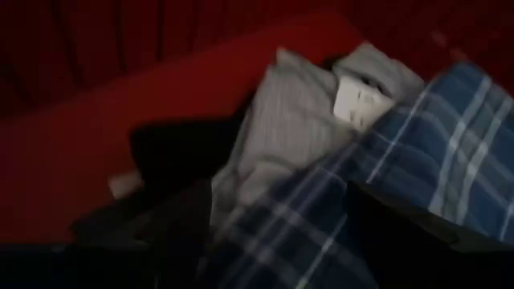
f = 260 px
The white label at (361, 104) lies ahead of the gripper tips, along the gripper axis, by 3 inches.
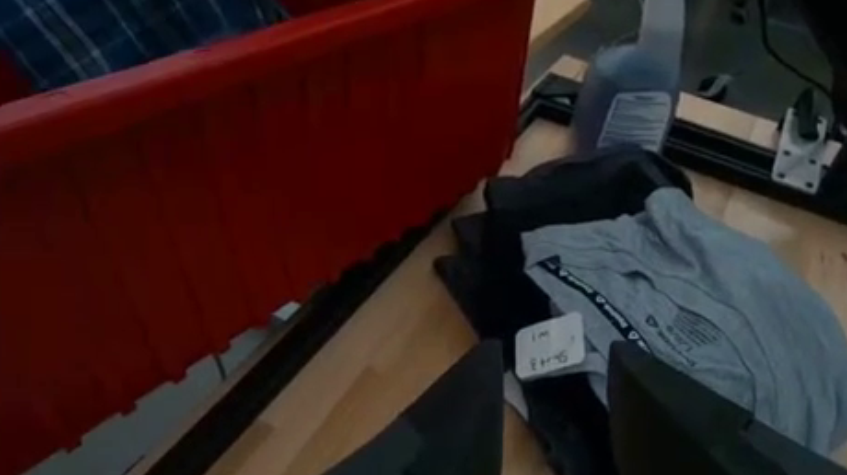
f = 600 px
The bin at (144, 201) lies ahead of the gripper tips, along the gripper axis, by 7 inches.
